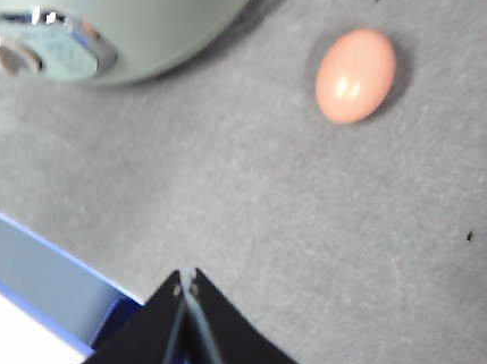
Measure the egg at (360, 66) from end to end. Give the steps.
Physical size ≈ 6.0 cm
Edges: (332, 121), (378, 31)
Size in the image = √((378 - 332)² + (121 - 31)²) = 101 px
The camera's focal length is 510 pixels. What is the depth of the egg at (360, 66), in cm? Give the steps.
Distance from the camera = focal length × physical size / size in the image = 510 × 6.0 / 101 = 30.3 cm
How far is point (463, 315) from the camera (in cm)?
27.9
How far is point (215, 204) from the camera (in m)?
0.349
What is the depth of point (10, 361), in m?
0.368
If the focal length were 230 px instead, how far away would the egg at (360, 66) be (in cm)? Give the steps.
Distance from the camera = focal length × physical size / size in the image = 230 × 6.0 / 101 = 13.7 cm
